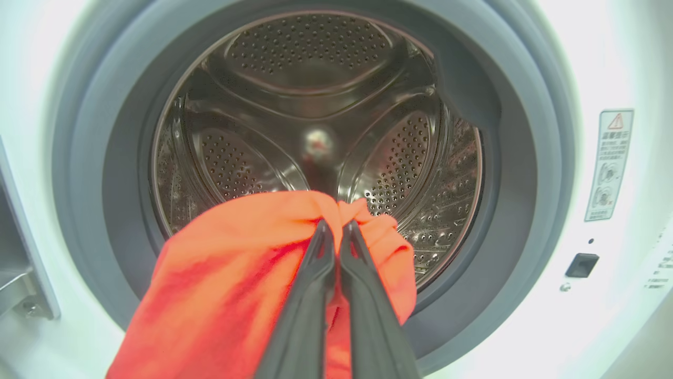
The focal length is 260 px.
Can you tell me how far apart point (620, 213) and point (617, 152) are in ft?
0.150

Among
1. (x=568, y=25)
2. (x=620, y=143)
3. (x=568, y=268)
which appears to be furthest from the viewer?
(x=568, y=268)

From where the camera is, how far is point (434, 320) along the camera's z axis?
219mm

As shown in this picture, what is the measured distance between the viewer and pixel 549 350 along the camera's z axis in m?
0.212

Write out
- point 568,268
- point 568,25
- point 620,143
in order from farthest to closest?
point 568,268 → point 620,143 → point 568,25

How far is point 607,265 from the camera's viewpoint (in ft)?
0.594

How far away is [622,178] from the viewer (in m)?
0.158

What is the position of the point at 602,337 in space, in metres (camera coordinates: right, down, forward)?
(0.219, 0.110, 0.200)

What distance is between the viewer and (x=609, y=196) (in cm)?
16.4

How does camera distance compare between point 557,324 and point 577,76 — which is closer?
point 577,76

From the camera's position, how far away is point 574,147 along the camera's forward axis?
0.151 meters

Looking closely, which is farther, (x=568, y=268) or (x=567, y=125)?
(x=568, y=268)

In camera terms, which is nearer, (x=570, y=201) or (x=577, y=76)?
(x=577, y=76)

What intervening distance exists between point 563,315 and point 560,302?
0.013 meters

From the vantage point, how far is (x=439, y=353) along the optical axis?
0.213 m

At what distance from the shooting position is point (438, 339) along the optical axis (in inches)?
8.37

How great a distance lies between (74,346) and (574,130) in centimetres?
38.8

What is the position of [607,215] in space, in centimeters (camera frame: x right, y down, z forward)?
(18.6, 0.8, 16.9)

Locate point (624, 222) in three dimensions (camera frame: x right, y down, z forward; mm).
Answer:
(199, 13, 168)

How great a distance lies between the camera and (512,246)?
0.179m

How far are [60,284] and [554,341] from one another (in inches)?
15.17
